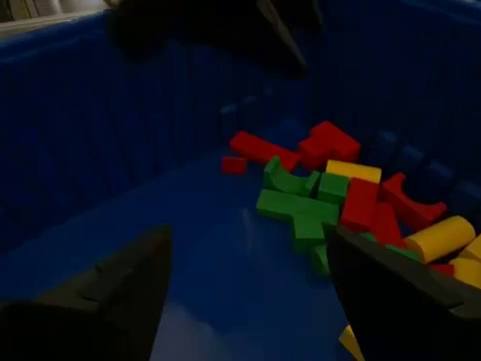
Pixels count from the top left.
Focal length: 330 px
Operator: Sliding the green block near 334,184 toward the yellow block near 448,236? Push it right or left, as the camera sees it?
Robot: Right
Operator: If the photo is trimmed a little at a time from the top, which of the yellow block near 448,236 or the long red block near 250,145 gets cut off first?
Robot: The long red block
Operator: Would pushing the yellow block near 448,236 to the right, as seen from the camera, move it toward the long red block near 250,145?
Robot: No
